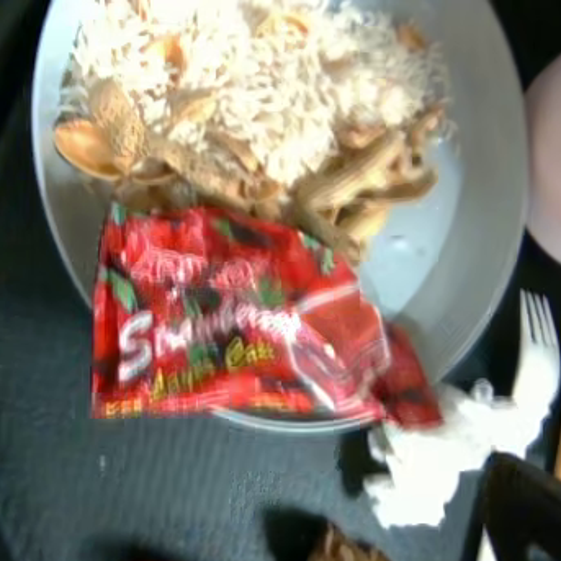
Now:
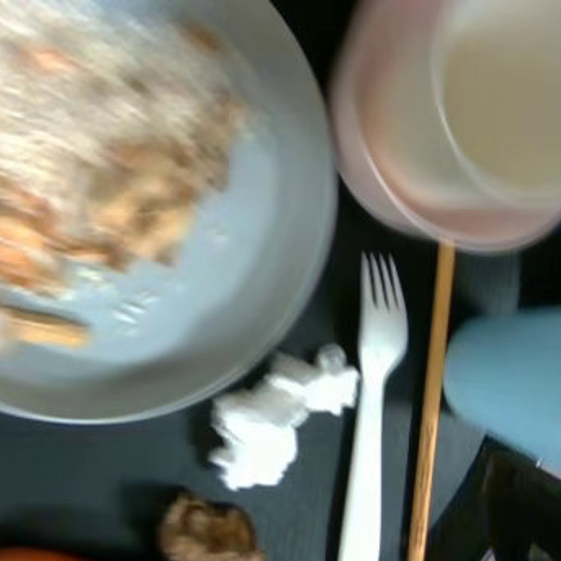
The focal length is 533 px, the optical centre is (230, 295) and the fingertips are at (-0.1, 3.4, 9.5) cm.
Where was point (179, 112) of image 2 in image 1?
[391, 100]
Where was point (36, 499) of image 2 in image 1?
[182, 510]
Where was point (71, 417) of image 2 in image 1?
[233, 411]
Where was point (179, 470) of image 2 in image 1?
[326, 497]
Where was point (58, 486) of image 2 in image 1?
[205, 498]
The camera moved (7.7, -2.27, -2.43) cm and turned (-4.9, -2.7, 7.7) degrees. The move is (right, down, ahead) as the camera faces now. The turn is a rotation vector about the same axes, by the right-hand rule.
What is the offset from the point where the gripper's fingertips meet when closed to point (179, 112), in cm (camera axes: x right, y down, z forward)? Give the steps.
In image 1: (391, 100)
Lens distortion: small
Corrected for the turn = (391, 100) rotated by (4.9, 2.7, -7.7) degrees = (393, 20)
Parallax in x = 393 - 179 = 214 px
Pixels from centre = 393 - 230 = 163 px
Depth = (focal length × move right - pixels from centre × move ahead) / parallax = (533 × 7.7 - 163 × (-2.43)) / 214 = (4104.1 - (-396.09)) / 214 = 4500.19 / 214 = 21.0 cm
Right of the camera = (x - centre x) × depth / focal length = (179 - 230) × 21.0 / 533 = -2.0 cm
Down from the camera = (y - centre y) × depth / focal length = (112 - 295) × 21.0 / 533 = -7.2 cm
Offset = (right, down, depth) - fingertips = (-2.0, -7.2, 21.0) - (-0.1, 3.4, 9.5) = (-1.9, -10.6, 11.5) cm
Between the fingers? no
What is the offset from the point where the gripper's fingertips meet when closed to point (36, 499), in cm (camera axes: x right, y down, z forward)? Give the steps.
In image 1: (182, 510)
Lens distortion: small
Corrected for the turn = (182, 510) rotated by (4.9, 2.7, -7.7) degrees = (234, 461)
Parallax in x = 234 - 36 = 198 px
Pixels from centre = 234 - 230 = 4 px
Depth = (focal length × move right - pixels from centre × move ahead) / parallax = (533 × 7.7 - 4 × (-2.43)) / 198 = (4104.1 - (-9.72)) / 198 = 4113.82 / 198 = 20.8 cm
Right of the camera = (x - centre x) × depth / focal length = (36 - 230) × 20.8 / 533 = -7.6 cm
Down from the camera = (y - centre y) × depth / focal length = (499 - 295) × 20.8 / 533 = 8.0 cm
Offset = (right, down, depth) - fingertips = (-7.6, 8.0, 20.8) - (-0.1, 3.4, 9.5) = (-7.5, 4.6, 11.3) cm
Between the fingers? no
